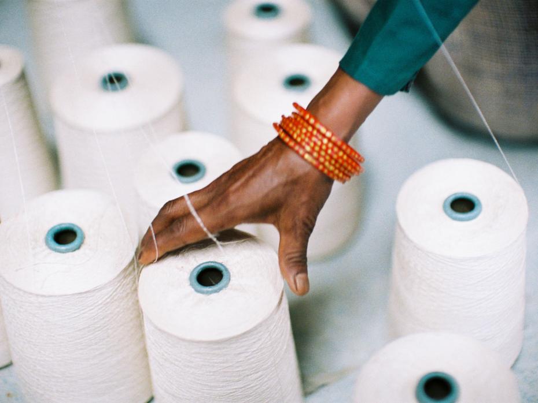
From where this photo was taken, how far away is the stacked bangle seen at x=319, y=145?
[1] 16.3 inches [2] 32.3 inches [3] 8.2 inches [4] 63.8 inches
[2]
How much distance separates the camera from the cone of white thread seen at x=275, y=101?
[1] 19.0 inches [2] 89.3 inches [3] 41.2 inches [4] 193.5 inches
[3]
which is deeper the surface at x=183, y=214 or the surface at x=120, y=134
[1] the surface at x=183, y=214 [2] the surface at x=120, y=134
[2]
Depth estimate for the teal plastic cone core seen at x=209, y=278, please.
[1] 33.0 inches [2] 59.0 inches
[1]
